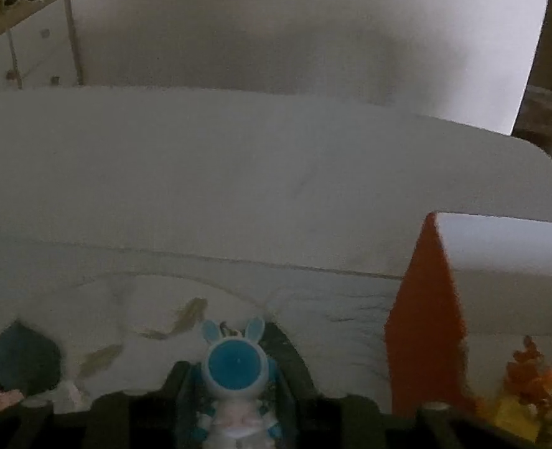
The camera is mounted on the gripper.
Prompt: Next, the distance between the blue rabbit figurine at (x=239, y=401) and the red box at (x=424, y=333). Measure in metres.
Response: Approximately 0.14 m

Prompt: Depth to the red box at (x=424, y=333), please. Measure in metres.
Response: Approximately 0.24 m

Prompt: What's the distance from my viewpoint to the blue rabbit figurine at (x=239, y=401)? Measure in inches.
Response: Approximately 5 in

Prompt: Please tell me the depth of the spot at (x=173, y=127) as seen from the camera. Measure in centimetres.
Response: Approximately 51 cm

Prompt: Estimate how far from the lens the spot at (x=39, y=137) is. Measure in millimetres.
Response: Approximately 495 mm

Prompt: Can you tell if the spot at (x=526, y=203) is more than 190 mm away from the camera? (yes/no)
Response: Yes

